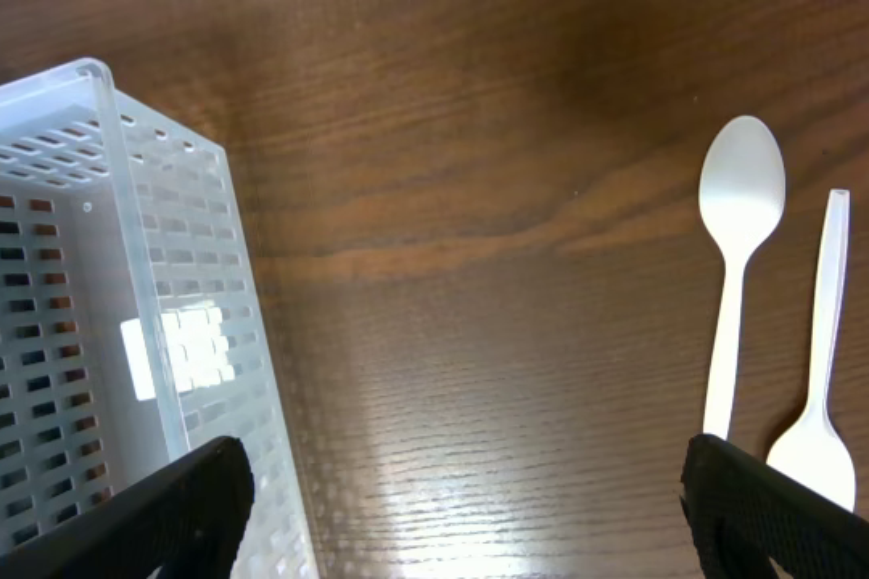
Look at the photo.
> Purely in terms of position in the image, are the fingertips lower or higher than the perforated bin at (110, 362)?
lower
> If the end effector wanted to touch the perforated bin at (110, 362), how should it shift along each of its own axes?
19.6 cm to the left; 8.8 cm down; 17.4 cm forward
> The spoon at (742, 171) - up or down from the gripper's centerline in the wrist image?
up
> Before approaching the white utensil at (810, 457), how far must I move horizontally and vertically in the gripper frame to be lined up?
15.9 cm to the right; 9.6 cm down
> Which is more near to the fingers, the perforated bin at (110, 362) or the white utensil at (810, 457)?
white utensil
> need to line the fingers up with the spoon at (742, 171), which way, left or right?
right
